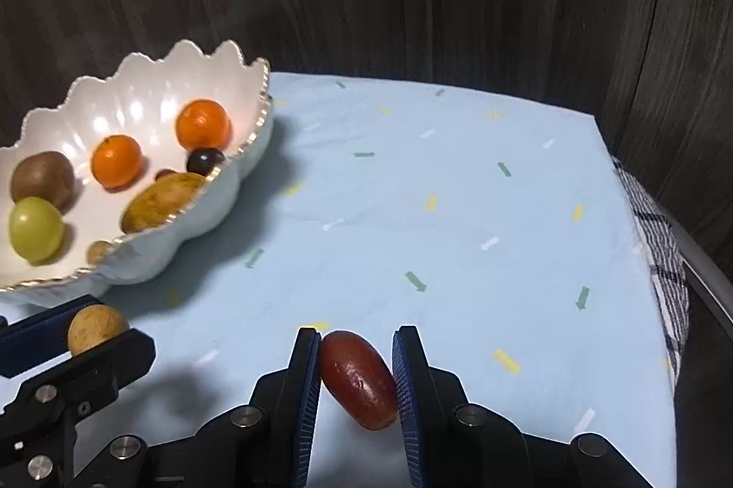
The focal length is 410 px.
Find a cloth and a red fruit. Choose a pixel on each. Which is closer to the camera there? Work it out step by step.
Cloth: at (449, 208), depth ~ 25.6 cm
Red fruit: at (358, 379), depth ~ 11.0 cm
Depths: 11.0 < 25.6
Closer to the camera: red fruit
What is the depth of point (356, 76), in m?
0.618
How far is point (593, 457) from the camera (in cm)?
6.1
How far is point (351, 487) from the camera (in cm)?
15.0
